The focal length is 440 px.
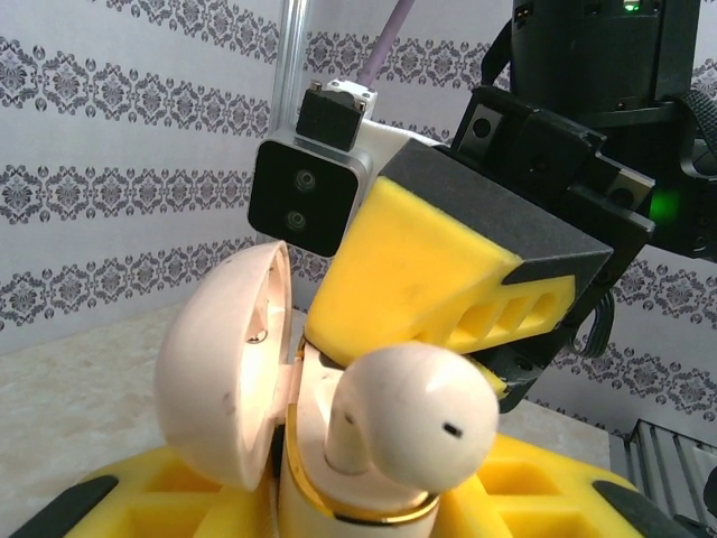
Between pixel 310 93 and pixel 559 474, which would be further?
pixel 310 93

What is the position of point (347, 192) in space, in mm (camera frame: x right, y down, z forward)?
(-1, -31, 170)

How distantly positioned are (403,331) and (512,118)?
0.088m

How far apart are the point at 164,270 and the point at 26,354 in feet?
0.764

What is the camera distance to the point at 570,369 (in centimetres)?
70.0

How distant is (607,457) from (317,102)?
0.607 m

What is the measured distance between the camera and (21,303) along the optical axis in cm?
55.4

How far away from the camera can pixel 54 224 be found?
0.564 meters

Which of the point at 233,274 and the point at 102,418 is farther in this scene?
the point at 102,418

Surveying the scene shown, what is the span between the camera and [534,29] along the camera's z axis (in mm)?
175

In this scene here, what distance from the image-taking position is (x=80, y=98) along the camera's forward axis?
0.550m

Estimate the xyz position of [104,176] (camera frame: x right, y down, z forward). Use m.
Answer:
(-0.341, -0.133, 0.605)

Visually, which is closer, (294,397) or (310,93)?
(294,397)

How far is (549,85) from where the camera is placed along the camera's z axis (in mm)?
177

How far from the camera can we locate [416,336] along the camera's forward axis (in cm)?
8.4

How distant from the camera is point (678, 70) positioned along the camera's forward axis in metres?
0.180
